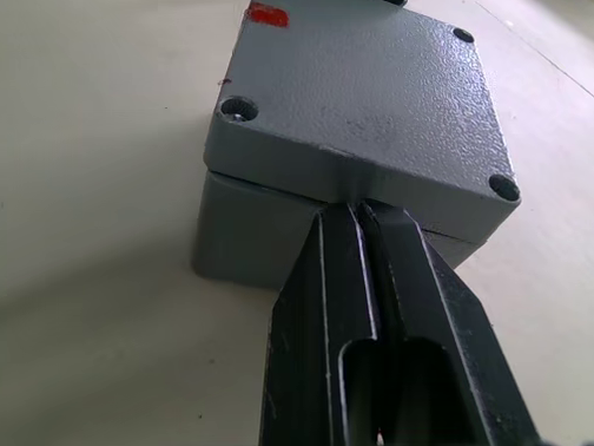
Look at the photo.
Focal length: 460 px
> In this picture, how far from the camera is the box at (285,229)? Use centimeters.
11.0
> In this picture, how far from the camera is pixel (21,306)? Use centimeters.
11.4
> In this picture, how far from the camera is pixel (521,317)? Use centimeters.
15.8
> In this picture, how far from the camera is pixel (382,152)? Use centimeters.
9.5
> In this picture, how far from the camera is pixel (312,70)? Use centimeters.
10.7
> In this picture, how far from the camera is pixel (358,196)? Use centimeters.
10.0
